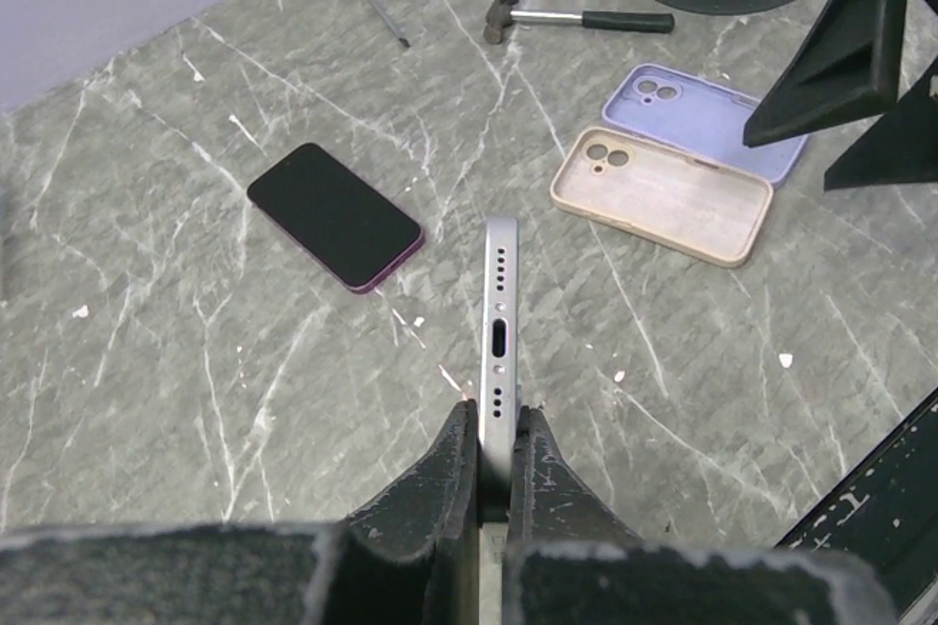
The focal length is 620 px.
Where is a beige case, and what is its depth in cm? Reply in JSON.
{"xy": [634, 185], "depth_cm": 46.3}
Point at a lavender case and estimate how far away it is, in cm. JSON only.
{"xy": [679, 110], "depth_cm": 49.2}
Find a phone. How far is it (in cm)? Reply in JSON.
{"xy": [355, 232], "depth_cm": 45.7}
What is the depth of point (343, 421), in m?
0.398
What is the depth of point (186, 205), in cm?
49.5
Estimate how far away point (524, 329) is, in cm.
41.7
